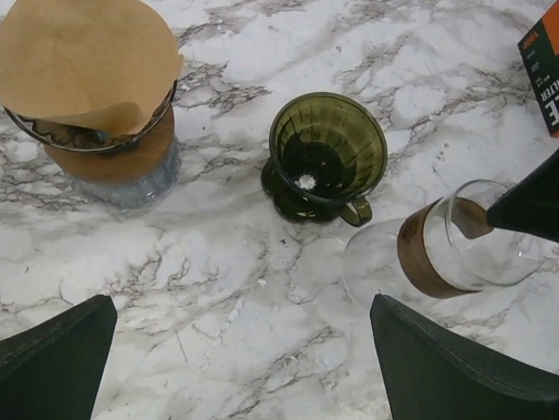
1. Are my fingertips within 400 mm of the tan paper seen at (88, 57)? Yes or no?
Yes.
